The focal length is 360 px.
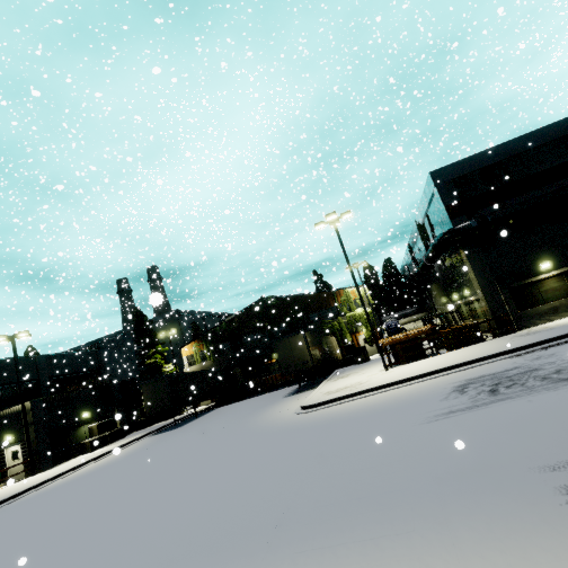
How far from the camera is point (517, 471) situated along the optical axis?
5.92 m

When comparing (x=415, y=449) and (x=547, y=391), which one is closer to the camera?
(x=415, y=449)

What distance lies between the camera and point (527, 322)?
21.1 metres

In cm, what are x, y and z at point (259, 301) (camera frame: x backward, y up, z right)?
(-4395, -220, -295)

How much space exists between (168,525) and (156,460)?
10.1 metres

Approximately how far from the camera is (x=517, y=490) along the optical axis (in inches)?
211

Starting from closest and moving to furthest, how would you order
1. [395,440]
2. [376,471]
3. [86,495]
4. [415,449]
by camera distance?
1. [376,471]
2. [415,449]
3. [395,440]
4. [86,495]

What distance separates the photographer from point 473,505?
537cm

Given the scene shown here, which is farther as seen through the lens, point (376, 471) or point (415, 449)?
point (415, 449)

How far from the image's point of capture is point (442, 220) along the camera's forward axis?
25.4m

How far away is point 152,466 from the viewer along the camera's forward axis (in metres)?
16.2

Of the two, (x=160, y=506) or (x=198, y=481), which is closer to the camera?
(x=160, y=506)

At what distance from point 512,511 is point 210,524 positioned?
5.78 meters

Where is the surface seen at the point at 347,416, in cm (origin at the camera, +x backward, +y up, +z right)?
(-1385, -508, 243)

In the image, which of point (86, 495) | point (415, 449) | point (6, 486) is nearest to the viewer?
point (415, 449)

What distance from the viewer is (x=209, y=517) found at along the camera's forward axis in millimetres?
8087

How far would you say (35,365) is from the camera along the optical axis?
118 feet

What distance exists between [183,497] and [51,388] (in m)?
34.3

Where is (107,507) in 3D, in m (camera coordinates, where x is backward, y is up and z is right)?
(-11.64, -7.21, -5.67)

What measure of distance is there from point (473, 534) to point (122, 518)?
9284 mm

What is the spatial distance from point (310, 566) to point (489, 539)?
240 cm

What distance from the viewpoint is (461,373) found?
15.1 m

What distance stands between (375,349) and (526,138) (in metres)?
24.7
